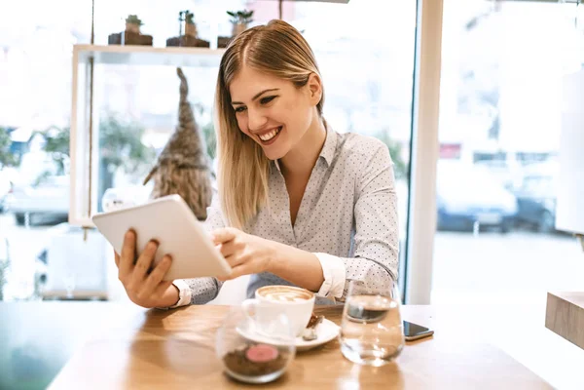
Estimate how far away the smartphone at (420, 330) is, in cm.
101.2
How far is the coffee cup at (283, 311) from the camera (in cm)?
87.0
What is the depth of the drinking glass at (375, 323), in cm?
82.8
